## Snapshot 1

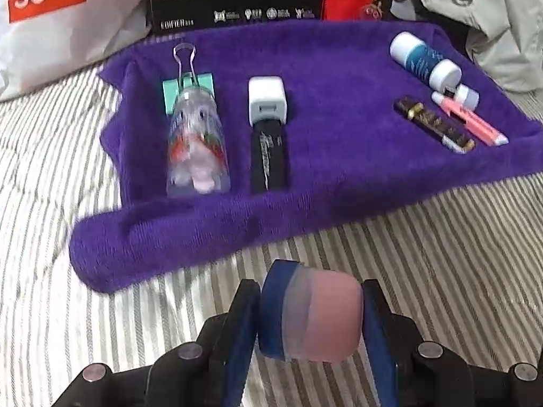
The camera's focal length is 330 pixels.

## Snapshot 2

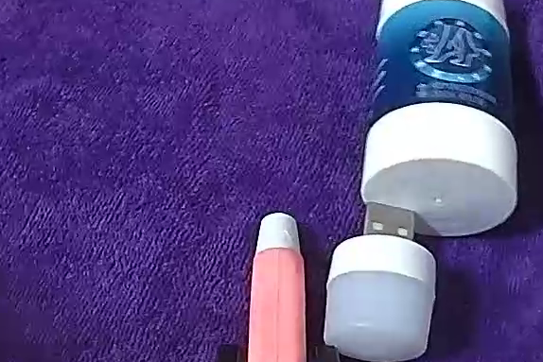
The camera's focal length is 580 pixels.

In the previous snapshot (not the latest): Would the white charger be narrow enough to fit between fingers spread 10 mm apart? No
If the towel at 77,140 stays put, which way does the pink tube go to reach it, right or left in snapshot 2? Left
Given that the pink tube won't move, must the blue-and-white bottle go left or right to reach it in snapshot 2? Left
